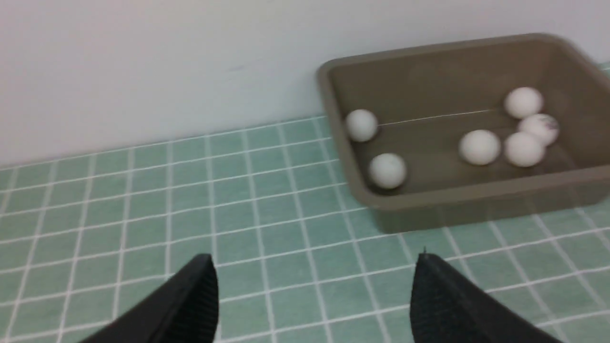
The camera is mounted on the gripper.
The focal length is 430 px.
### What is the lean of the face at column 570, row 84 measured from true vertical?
9°

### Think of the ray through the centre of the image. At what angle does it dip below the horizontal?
49°

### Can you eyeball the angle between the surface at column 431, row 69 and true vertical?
10°

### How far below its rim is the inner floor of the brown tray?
101 mm

